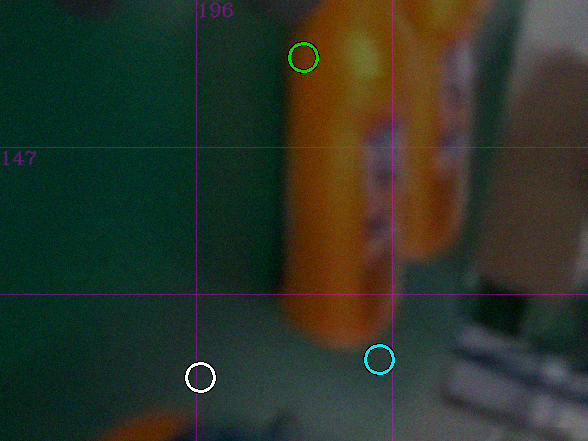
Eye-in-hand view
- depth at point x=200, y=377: 0.582m
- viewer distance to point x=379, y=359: 0.895m
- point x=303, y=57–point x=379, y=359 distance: 0.437m
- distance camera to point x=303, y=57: 0.536m
